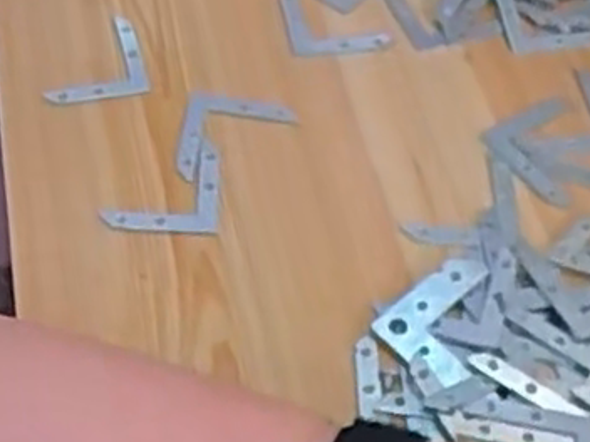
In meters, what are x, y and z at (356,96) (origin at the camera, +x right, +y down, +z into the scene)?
(0.024, -0.051, 0.462)

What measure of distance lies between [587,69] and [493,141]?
0.209 feet

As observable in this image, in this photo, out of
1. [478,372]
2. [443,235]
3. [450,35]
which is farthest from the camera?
[450,35]

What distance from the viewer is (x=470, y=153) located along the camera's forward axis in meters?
0.45

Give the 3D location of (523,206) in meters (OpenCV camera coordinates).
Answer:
(0.085, -0.005, 0.435)

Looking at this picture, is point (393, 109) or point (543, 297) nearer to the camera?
point (543, 297)

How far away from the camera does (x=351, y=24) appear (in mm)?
491

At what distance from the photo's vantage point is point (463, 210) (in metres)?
0.43

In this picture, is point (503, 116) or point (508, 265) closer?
point (508, 265)

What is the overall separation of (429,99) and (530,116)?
4.0cm

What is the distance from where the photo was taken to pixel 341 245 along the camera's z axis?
419mm

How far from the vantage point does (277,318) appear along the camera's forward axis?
0.40 metres

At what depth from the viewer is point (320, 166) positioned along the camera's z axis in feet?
1.43

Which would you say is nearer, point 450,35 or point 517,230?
point 517,230

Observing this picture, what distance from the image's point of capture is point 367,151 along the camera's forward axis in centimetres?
44.0

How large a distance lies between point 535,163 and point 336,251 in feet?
0.29

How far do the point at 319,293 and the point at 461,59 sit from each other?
0.13 metres

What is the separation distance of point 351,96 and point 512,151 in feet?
0.22

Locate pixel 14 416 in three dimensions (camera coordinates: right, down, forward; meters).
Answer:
(-0.072, 0.050, 0.284)

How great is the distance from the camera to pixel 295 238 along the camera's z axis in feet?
1.38

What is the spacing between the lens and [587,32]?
1.645 ft

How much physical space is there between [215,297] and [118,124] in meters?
0.09

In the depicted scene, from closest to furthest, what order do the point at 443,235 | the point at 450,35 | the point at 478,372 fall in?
the point at 478,372 → the point at 443,235 → the point at 450,35
